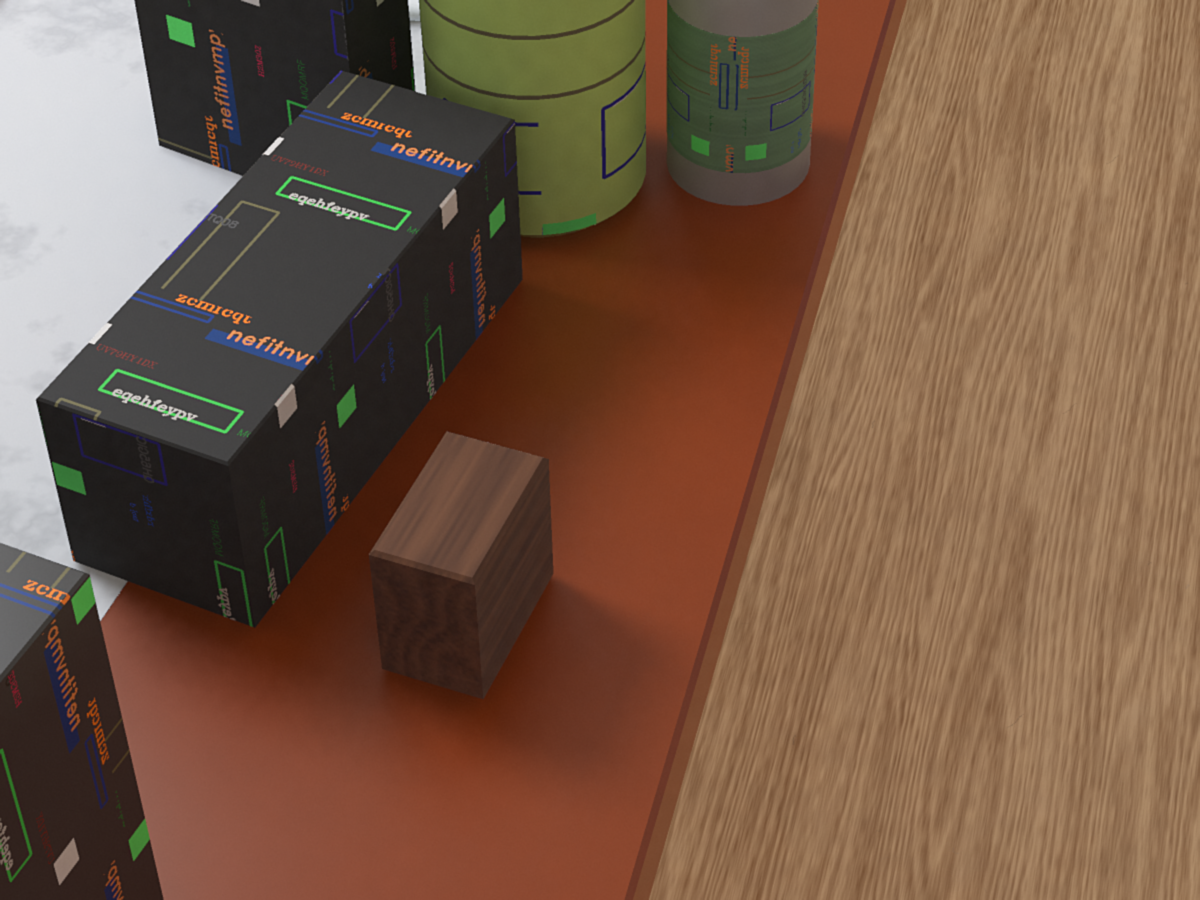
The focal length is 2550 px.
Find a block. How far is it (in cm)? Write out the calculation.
Location: (463, 564)
Endpoints: (400, 673), (523, 452)
Apparent size = √((523 − 400)² + (673 − 452)²) = 253 px
True size ≈ 7.7 cm
Distance from the camera = focal length × true size ÷ apparent size = 2550 × 7.7 ÷ 253 = 77.6 cm
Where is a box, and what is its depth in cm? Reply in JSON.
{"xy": [285, 346], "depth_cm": 77.3}
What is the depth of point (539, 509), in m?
0.77
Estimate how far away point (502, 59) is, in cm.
86.1
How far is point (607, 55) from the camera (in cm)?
87.0
